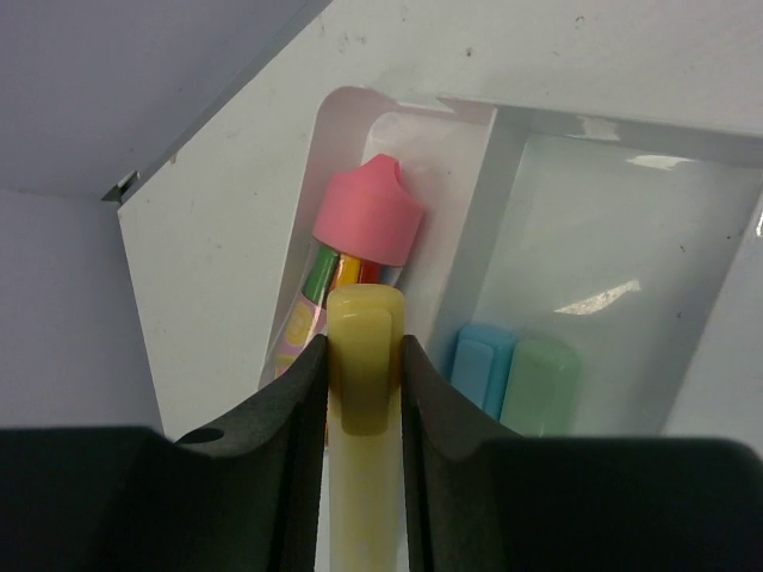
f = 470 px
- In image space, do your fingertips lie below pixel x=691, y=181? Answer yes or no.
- Yes.
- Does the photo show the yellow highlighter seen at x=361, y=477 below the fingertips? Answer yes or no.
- Yes.
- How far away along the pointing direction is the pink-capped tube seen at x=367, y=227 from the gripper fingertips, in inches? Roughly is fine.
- 2 inches.
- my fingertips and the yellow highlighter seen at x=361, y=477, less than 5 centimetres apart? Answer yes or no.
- Yes.
